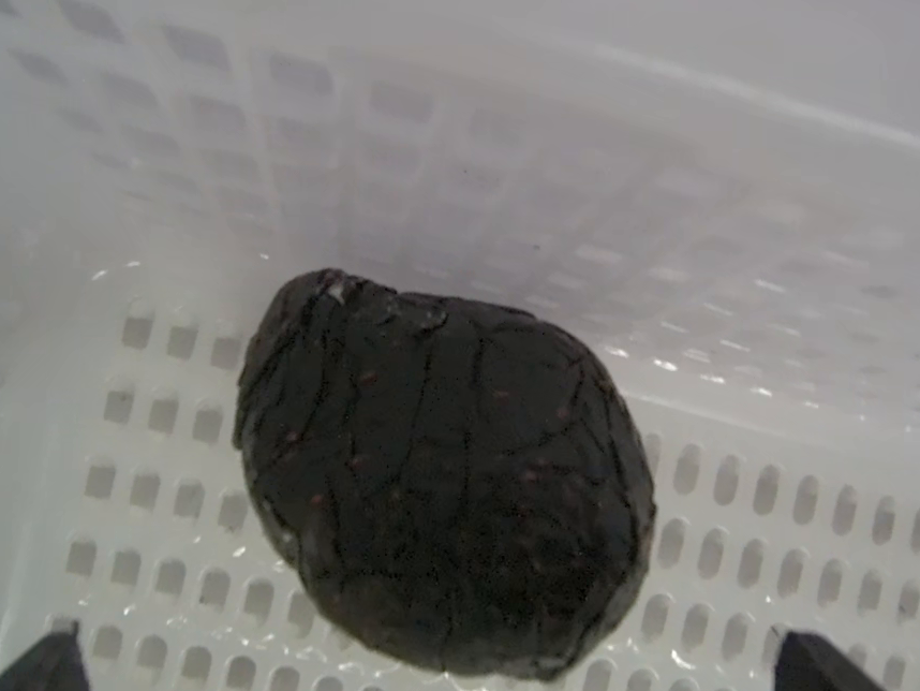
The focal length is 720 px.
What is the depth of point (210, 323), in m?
0.15
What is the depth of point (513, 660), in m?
0.11
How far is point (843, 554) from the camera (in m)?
0.17
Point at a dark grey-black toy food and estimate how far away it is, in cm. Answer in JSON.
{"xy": [447, 471], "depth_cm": 10.6}
